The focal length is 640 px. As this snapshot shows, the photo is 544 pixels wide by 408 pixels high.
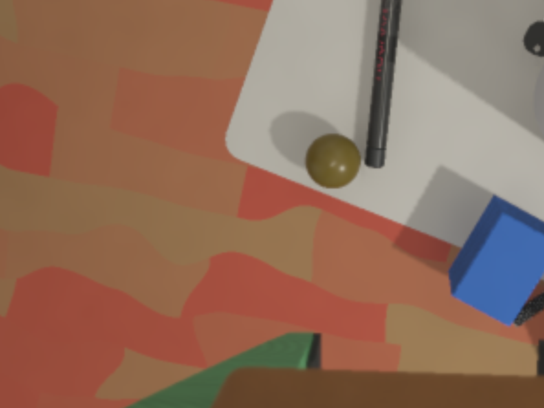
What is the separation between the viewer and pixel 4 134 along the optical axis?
0.424 metres

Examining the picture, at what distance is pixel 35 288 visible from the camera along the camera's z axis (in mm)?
448

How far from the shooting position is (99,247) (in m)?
0.431

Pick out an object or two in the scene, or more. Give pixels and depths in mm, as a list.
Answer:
- marker (383, 70): 349 mm
- ball (332, 161): 350 mm
- block (502, 260): 337 mm

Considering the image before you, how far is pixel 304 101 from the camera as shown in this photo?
1.235 ft

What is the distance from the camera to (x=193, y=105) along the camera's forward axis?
39.2cm

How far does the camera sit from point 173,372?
0.444 m

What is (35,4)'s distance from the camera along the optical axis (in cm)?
39.7
